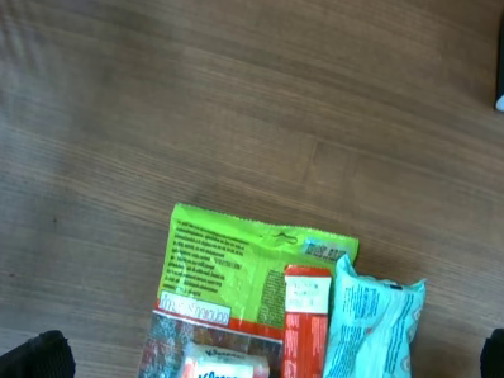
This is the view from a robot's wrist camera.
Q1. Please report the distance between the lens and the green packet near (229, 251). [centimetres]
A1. 28.6 cm

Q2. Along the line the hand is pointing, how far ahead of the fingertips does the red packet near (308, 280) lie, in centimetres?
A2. 16.6 cm

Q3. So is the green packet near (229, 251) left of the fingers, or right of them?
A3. Left

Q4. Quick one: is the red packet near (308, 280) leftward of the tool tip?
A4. No

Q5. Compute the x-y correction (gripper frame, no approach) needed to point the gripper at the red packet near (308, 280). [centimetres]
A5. 2.1 cm right, 10.1 cm down

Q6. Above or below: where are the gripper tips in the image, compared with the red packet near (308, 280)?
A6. Below

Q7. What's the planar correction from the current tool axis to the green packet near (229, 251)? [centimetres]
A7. 3.4 cm left, 8.1 cm down

